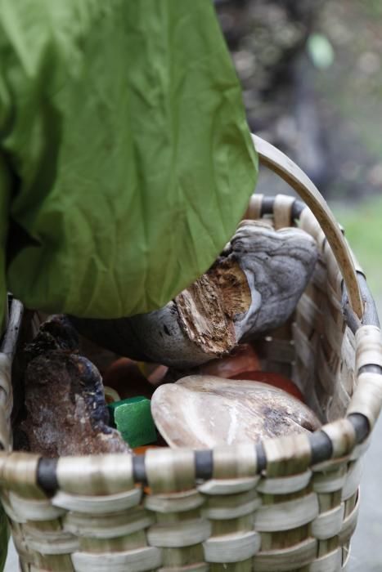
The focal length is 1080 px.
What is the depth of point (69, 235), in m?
0.665
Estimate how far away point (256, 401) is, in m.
0.791
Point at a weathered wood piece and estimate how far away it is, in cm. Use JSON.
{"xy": [218, 301], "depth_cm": 86.5}
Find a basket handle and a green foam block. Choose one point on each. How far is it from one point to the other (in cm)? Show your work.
Basket handle: at (319, 213), depth ≈ 81.2 cm
Green foam block: at (133, 420), depth ≈ 77.8 cm
Gap in the image plane ≈ 20.5 cm
Depth gap = 81.2 − 77.8 = 3.4 cm
Total distance = √(gap in the image plane² + depth gap²) = √(20.5² + 3.4²) = 20.8 cm
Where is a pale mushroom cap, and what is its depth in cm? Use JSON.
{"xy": [226, 413], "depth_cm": 75.8}
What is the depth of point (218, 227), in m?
0.724
